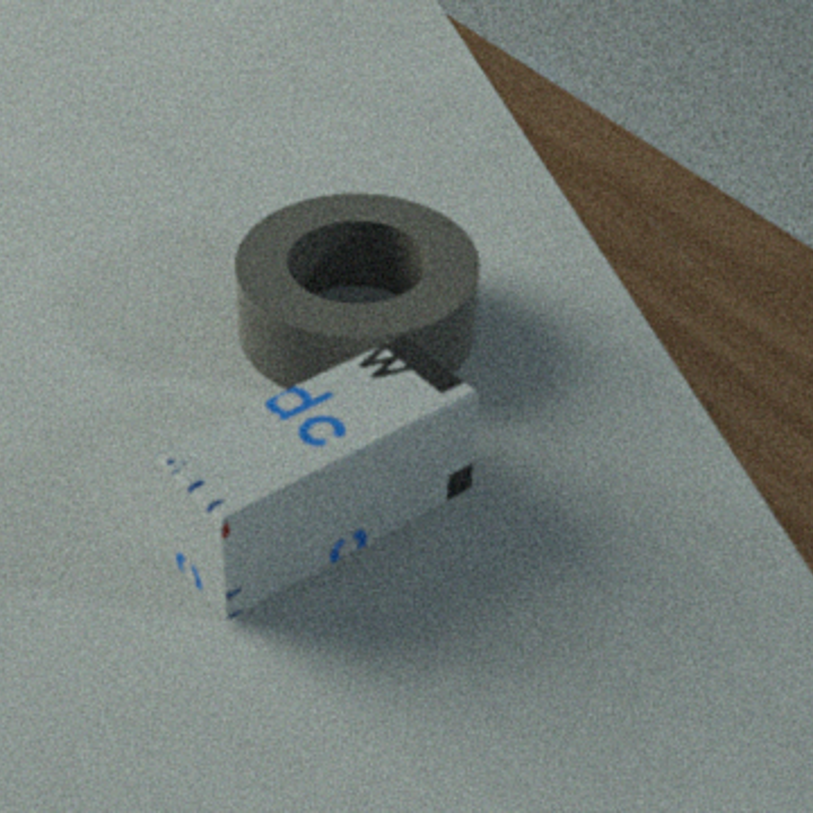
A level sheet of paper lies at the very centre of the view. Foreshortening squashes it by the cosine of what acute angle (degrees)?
49
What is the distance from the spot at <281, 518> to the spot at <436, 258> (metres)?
0.09
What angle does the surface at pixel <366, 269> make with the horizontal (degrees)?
90
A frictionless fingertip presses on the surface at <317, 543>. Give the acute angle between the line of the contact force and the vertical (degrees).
90
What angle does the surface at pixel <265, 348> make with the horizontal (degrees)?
90
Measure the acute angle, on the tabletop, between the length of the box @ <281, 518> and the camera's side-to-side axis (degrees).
39
